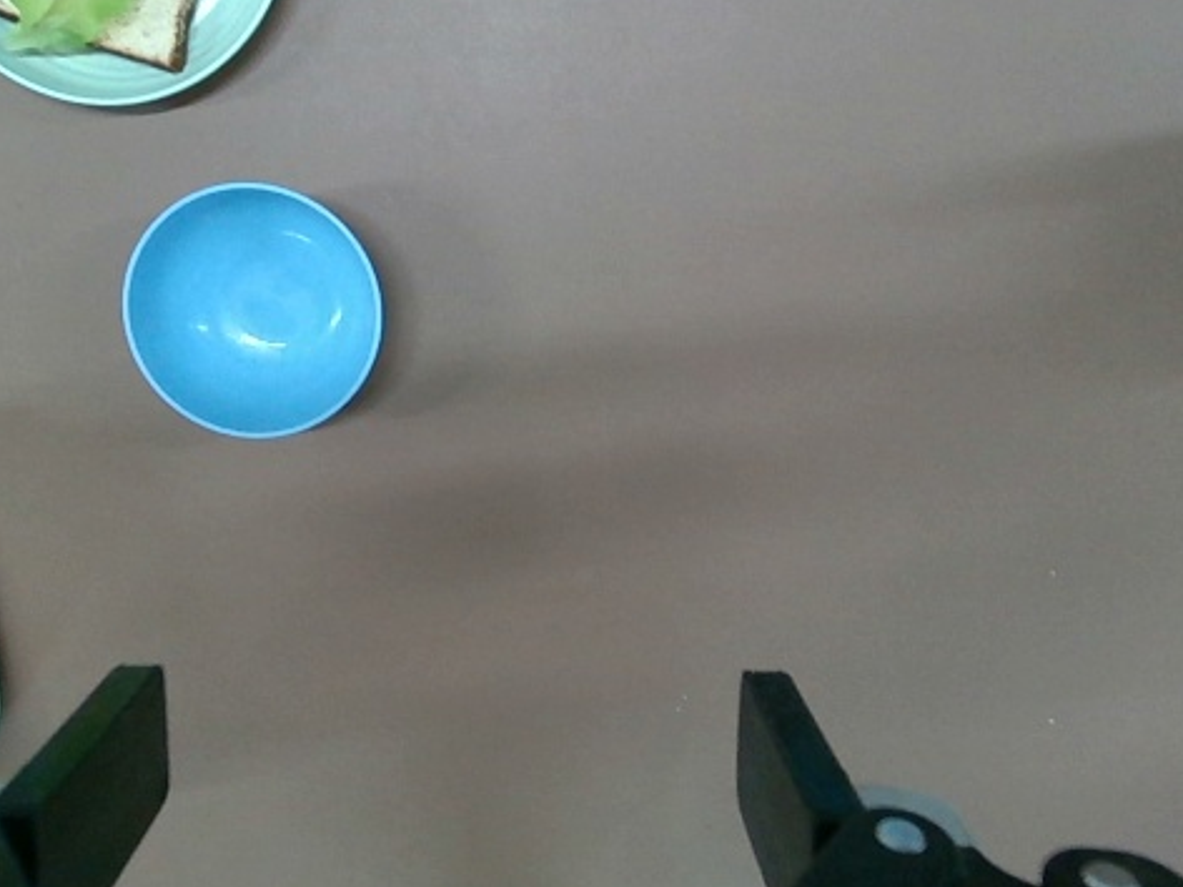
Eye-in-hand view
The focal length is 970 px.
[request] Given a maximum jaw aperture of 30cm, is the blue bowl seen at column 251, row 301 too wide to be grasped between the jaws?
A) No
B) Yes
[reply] A)
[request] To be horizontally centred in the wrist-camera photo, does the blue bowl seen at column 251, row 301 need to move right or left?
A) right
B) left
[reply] A)
